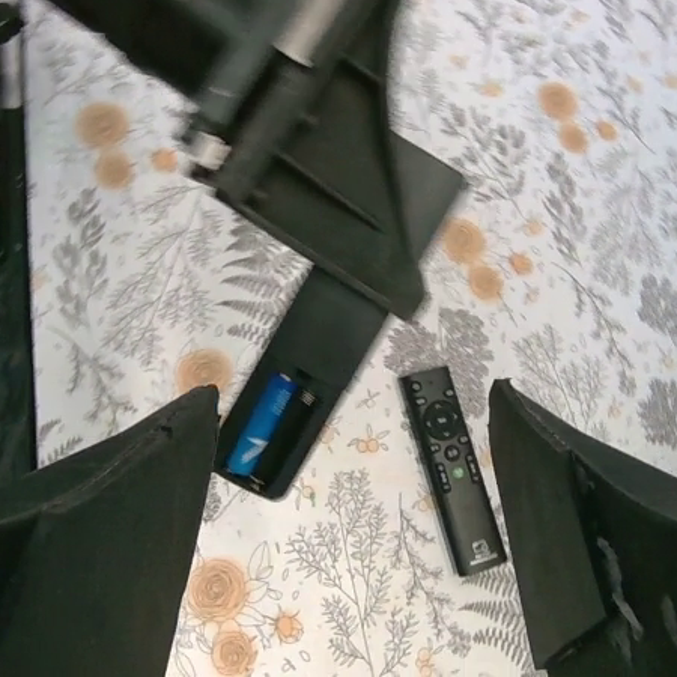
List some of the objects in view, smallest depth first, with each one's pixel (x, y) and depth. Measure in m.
blue cylindrical battery: [277, 394]; 0.228 m
black remote control: [438, 425]; 0.442 m

